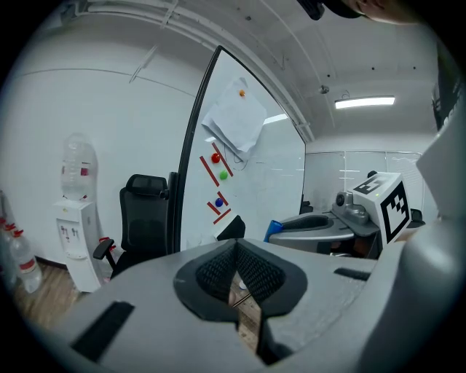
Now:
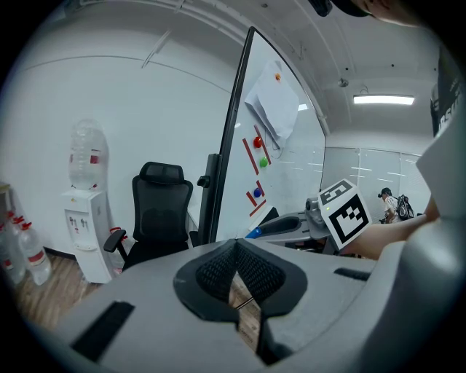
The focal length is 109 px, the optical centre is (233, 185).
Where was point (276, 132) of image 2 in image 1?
[236, 147]
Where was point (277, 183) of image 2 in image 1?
[243, 193]
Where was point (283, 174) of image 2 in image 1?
[250, 184]
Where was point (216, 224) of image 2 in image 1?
[179, 230]
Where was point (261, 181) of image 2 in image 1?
[222, 192]
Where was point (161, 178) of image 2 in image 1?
[146, 189]
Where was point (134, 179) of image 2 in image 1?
[121, 191]
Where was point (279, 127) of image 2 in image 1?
[240, 141]
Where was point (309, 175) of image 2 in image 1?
[286, 182]
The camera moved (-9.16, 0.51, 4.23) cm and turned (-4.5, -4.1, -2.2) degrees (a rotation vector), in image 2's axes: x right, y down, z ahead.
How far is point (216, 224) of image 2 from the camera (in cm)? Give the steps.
Match in image 1: (179, 230)
Lens distortion: too large to triangulate
Depth by eye ≈ 24.2 cm
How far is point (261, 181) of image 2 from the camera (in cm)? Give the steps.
Match in image 1: (222, 192)
Lens distortion: small
With the camera's turn undone = (222, 192) rotated by (4.5, 4.1, 2.2) degrees = (230, 183)
Parallax in x = 230 - 261 = -31 px
Pixels from centre = 230 - 233 = -3 px
Depth = (focal length × move right - pixels from centre × move ahead) / parallax = (109 × (-9.16) - (-3) × 4.23) / (-31) = (-998.44 - (-12.69)) / (-31) = -985.75 / (-31) = 31.8 cm
